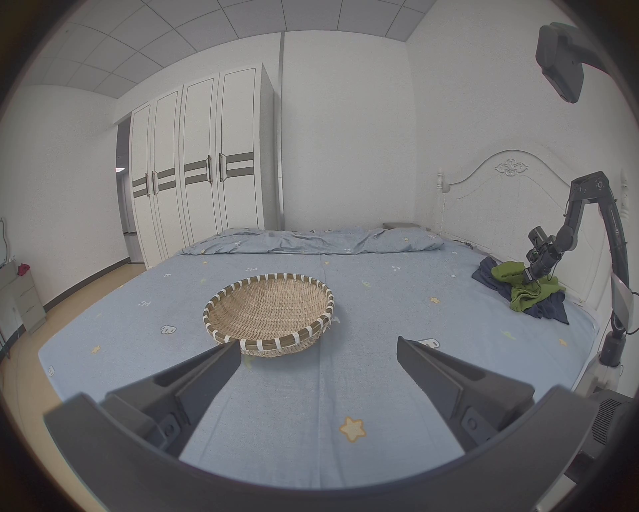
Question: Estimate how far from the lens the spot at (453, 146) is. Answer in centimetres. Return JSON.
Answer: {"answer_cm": 104.3}

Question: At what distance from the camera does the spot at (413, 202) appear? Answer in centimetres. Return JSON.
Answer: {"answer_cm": 185.0}

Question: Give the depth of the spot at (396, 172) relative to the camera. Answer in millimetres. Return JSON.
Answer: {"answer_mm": 1743}

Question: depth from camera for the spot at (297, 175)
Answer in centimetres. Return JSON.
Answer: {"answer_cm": 173.9}

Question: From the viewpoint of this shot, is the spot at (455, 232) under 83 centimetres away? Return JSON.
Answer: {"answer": false}

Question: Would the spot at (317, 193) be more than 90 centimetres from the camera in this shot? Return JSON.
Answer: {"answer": true}

